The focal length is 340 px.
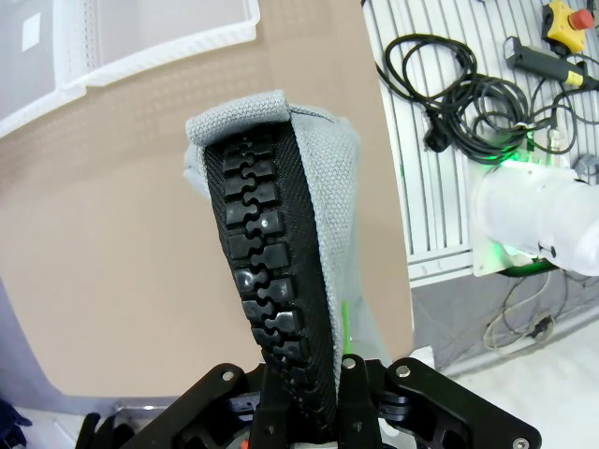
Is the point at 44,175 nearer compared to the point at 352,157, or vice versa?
the point at 352,157

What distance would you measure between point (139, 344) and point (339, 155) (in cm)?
43.4

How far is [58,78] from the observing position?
0.259 m

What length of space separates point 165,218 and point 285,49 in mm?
235

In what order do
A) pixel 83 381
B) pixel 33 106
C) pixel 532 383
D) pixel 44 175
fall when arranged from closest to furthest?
pixel 33 106 → pixel 44 175 → pixel 83 381 → pixel 532 383

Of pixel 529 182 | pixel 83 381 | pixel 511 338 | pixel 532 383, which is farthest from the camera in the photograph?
pixel 511 338

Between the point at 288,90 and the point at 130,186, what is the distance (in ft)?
0.697

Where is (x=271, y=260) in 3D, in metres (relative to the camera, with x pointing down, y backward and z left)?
(0.007, -0.073, 0.006)

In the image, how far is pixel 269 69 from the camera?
33.8cm

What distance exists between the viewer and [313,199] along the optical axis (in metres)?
0.082

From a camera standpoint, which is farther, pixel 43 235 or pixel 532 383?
pixel 532 383

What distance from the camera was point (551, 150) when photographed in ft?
1.389

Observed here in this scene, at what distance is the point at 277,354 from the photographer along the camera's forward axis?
80 millimetres

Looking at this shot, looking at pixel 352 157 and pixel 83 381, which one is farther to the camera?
pixel 83 381

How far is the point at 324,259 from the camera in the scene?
0.270ft

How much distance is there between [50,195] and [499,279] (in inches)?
61.13

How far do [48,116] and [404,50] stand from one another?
517 mm

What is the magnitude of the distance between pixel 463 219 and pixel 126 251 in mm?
508

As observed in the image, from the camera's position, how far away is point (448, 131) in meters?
0.462

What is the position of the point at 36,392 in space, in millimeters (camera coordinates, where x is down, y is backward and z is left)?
(1043, -1519, 1701)

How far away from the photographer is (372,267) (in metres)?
0.393

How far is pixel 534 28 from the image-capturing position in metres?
0.439

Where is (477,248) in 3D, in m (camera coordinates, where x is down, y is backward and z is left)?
(0.031, -0.526, -0.300)
